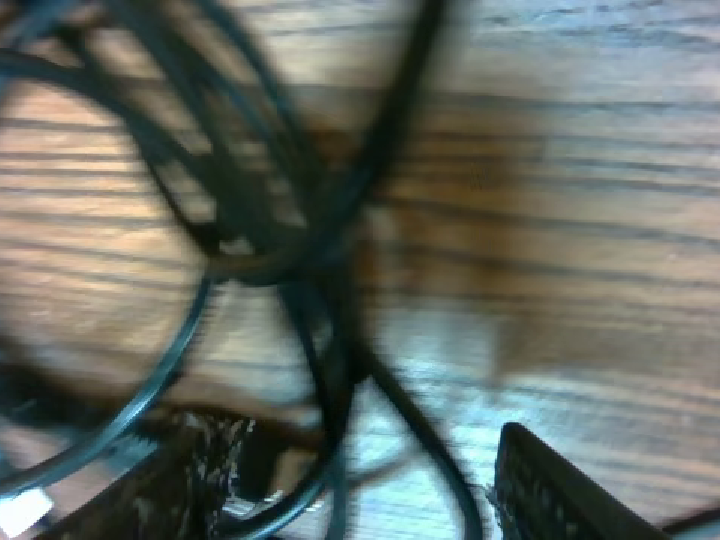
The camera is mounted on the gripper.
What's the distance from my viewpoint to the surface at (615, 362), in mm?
103
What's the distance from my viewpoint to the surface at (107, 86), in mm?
107
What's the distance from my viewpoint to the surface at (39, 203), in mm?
119
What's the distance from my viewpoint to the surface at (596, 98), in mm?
89
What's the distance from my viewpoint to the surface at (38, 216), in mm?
120
